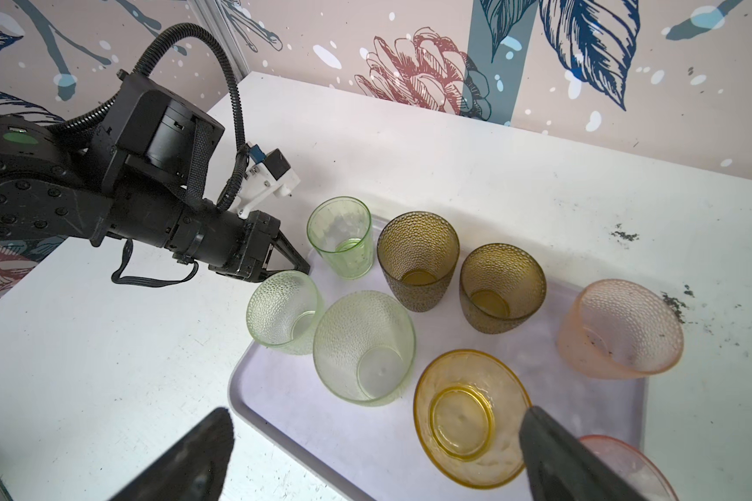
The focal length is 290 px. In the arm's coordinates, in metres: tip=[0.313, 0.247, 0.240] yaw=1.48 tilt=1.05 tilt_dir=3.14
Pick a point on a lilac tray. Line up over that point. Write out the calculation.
Lilac tray: at (323, 426)
Where the gripper would land: (411, 445)
Gap right in the picture ~ -0.089 m
Gap up in the picture ~ 0.016 m
Picture right, in the arm's axes = (cos(yaw), sin(yaw)) = (cos(1.48), sin(1.48)) = (0.091, 0.996)
Picture up, in the arm's axes = (-sin(yaw), cos(yaw)) = (-0.996, 0.091)
Move = gap right * picture right + gap up * picture up = -0.089 * (0.091, 0.996) + 0.016 * (-0.996, 0.091) = (-0.024, -0.087) m
New position = tip + move = (0.313, 0.247) + (-0.024, -0.087) = (0.289, 0.160) m
Length of the move = sqrt((-0.024)**2 + (-0.087)**2) = 0.090 m
Lined up already (within 0.02 m)? 0.090 >= 0.02, so no
